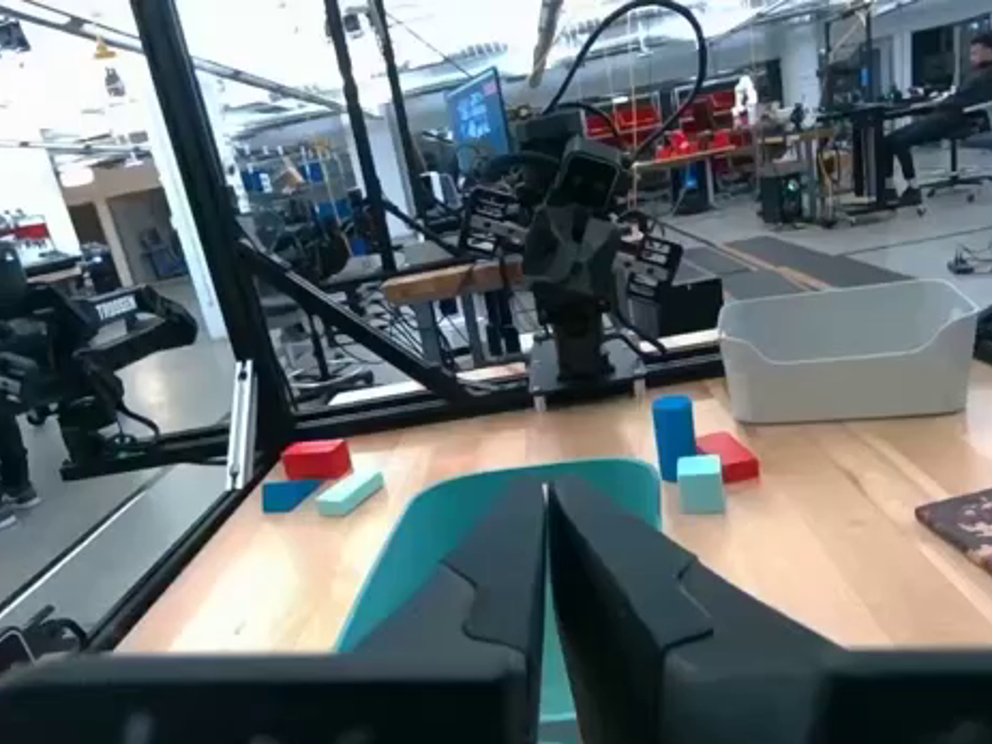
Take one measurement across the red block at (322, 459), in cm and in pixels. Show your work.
True size ≈ 6.9 cm
Endpoints: (281, 459), (350, 459)
Apparent size = 350 − 281 = 69 px
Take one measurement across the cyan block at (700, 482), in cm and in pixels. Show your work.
True size ≈ 3.8 cm
Endpoints: (697, 457), (704, 513)
Apparent size = √((704 − 697)² + (513 − 457)²) = 56 px
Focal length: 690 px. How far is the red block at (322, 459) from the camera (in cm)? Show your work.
Depth = focal length × true size / apparent size = 690 × 6.9 / 69 = 69.0 cm
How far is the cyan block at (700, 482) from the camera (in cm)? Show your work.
Depth = focal length × true size / apparent size = 690 × 3.8 / 56 = 46.8 cm
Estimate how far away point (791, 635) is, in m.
0.058
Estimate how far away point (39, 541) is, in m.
2.753
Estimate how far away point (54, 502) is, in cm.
309.2
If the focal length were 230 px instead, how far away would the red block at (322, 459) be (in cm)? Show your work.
Depth = focal length × true size / apparent size = 230 × 6.9 / 69 = 23.0 cm
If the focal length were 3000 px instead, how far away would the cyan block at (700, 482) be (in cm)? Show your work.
Depth = focal length × true size / apparent size = 3000 × 3.8 / 56 = 203.6 cm
